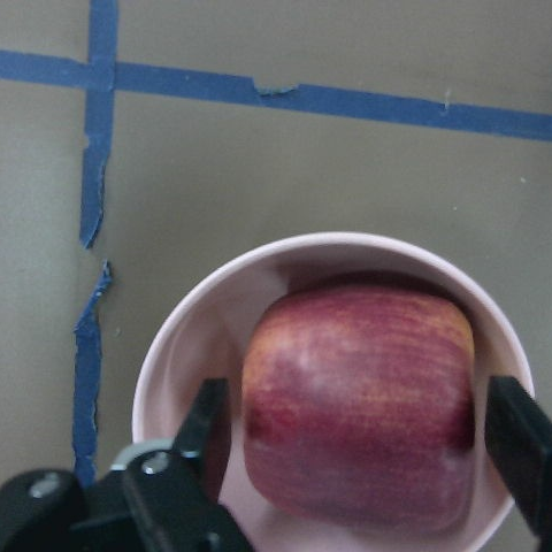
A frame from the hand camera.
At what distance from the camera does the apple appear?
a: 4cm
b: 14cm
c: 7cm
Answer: b
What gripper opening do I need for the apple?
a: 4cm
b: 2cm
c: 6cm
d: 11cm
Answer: c
